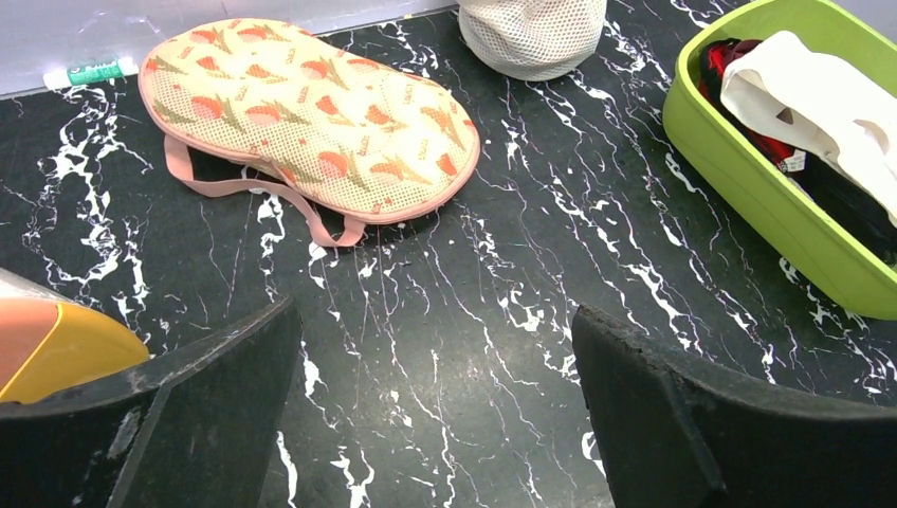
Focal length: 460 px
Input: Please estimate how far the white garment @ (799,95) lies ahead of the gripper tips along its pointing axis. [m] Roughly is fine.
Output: Projected onto the approach axis, the distance from the fingertips to the white garment @ (799,95) comes to 0.29 meters.
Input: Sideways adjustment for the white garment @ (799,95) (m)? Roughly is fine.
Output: The arm's lateral step to align the jaws with the white garment @ (799,95) is 0.32 meters right.
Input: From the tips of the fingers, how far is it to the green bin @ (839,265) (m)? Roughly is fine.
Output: Right now, the green bin @ (839,265) is 0.44 meters from the gripper tips.
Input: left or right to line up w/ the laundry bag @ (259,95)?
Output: With respect to the fingers, the laundry bag @ (259,95) is located on the left.
